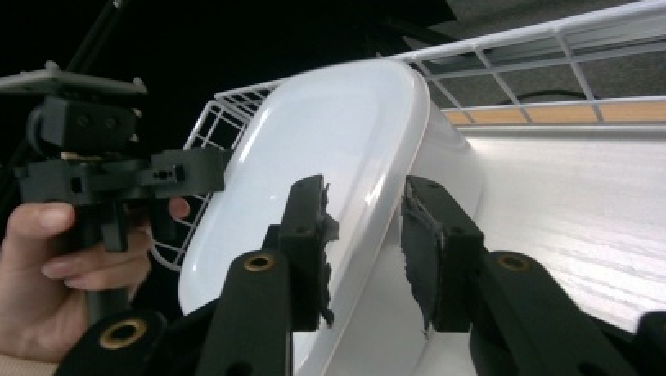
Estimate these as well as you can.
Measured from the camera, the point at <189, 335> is 0.069 m away.
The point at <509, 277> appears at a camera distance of 0.072 m.
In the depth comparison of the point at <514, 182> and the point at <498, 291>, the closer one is the point at <498, 291>.
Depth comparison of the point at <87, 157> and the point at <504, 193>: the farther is the point at <504, 193>.
